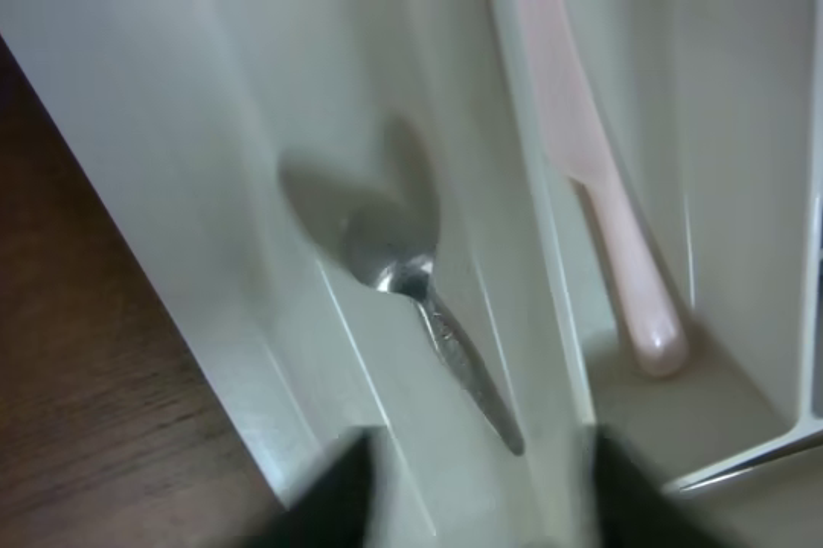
Query: An arm moving in from the image's left side grabs the first object it reaches horizontally. Which is it, the shiny spoon at (x=387, y=248) or the pale pink plastic knife at (x=573, y=136)?
Result: The shiny spoon
Query: Suppose someone rolled the shiny spoon at (x=387, y=248) directly at the pale pink plastic knife at (x=573, y=136). Would it head toward the right or left of the photo?
Result: Right
Query: If you cropped rows off the top of the photo one at a time, which of the shiny spoon at (x=387, y=248) or the pale pink plastic knife at (x=573, y=136) would disappear first?
Result: The pale pink plastic knife
